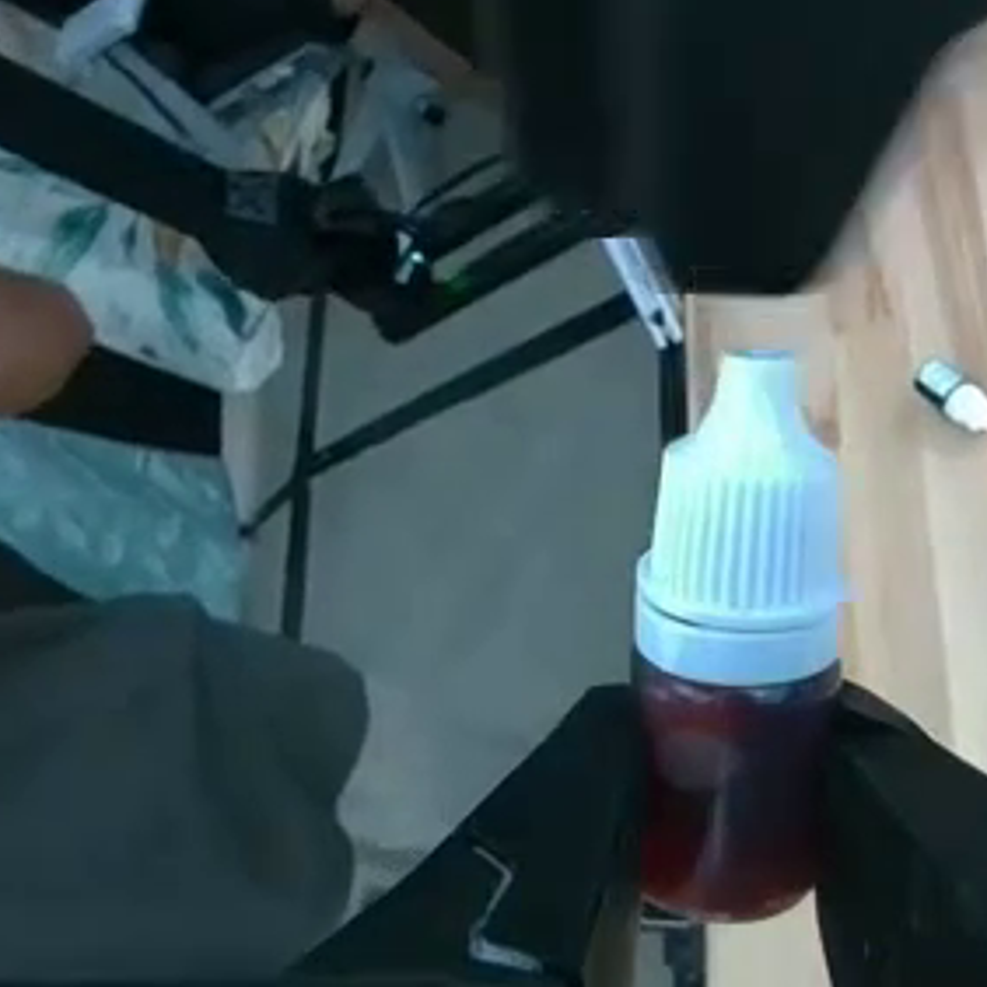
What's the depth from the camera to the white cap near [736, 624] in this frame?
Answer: 3.5 in
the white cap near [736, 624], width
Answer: 0.6 in
